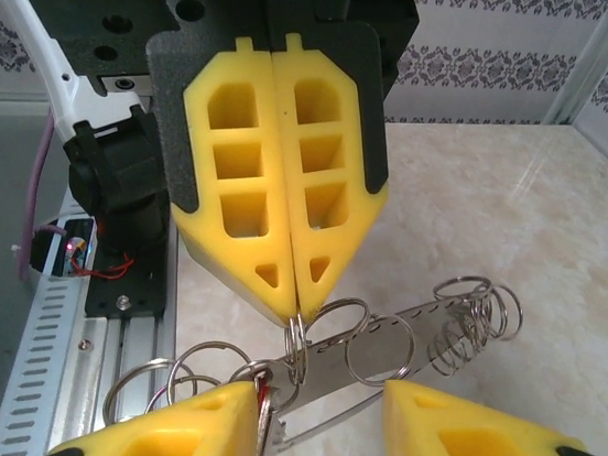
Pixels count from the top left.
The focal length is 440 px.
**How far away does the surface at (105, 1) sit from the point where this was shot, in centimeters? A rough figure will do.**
10

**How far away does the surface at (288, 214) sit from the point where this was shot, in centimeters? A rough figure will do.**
10

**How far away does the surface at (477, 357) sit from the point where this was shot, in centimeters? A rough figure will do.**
42

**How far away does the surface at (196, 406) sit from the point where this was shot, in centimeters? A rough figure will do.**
8

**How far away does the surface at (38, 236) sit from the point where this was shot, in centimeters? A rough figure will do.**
47

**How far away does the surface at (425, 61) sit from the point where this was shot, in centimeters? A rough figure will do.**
73

